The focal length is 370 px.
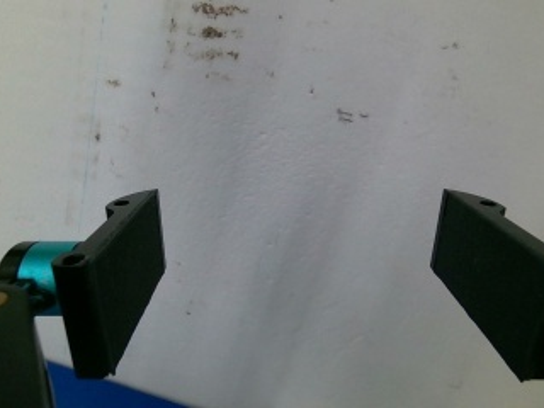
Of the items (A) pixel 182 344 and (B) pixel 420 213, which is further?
(A) pixel 182 344

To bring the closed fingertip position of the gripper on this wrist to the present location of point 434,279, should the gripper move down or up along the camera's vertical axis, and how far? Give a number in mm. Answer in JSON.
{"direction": "down", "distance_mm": 34}

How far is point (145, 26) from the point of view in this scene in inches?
7.53

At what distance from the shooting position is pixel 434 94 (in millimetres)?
182

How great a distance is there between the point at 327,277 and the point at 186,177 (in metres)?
0.096

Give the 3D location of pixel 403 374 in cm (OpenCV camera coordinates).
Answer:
(7.5, 9.7, 21.0)

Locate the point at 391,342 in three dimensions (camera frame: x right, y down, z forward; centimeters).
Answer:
(6.7, 7.8, 20.7)

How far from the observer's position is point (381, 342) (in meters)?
0.208

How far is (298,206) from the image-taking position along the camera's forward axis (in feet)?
0.655

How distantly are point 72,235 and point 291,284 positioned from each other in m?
0.133

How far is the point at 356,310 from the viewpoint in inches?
8.11

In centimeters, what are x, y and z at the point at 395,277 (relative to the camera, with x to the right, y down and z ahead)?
(6.7, 4.0, 20.1)

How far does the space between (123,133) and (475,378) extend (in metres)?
0.239

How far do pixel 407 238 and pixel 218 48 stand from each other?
0.140 m

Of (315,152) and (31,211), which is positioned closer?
(315,152)

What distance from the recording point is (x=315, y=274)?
20.5 centimetres

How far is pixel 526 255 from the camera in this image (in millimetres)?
74

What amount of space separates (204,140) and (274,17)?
0.072m

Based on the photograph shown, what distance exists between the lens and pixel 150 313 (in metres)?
0.221

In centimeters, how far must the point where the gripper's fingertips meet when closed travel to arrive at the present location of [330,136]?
9.1

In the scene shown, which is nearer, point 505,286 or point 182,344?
point 505,286

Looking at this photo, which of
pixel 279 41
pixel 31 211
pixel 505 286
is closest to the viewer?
pixel 505 286

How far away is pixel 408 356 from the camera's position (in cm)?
20.7

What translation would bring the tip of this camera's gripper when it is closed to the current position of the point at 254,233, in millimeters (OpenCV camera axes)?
(-19, 10, 92)

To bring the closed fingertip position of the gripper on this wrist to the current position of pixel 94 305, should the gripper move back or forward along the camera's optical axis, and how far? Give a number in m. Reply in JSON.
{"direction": "back", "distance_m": 0.044}

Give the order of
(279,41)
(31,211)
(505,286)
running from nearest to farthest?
(505,286)
(279,41)
(31,211)

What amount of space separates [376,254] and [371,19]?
119 millimetres
